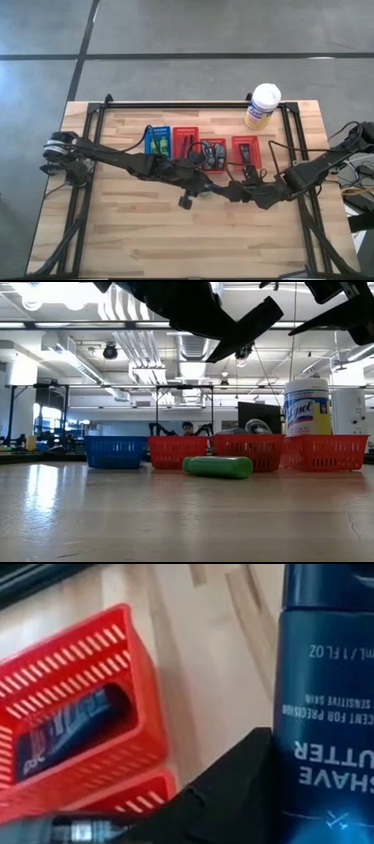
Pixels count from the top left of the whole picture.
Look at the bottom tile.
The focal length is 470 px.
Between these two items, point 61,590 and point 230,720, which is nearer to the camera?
point 230,720

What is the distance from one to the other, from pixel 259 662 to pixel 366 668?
255 mm

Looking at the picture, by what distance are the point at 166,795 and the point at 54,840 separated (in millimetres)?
58

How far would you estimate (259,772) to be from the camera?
83mm

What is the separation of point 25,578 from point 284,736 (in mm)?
462

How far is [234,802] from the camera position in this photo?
0.235 feet

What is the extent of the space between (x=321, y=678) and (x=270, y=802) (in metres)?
0.026

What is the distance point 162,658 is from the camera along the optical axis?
38.1 centimetres

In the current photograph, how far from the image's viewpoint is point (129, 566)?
45.8 centimetres

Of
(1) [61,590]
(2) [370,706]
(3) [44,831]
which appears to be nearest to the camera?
(2) [370,706]

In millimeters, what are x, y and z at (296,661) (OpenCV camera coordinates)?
(21, -8, 87)

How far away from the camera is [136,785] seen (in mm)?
271

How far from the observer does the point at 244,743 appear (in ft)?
0.318

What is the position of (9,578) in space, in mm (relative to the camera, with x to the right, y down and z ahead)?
(-176, -128, 511)

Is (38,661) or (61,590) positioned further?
(61,590)

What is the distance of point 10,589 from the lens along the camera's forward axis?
505mm

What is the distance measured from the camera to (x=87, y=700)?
1.171 feet

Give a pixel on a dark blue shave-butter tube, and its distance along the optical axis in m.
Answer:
(340,693), 0.083 m
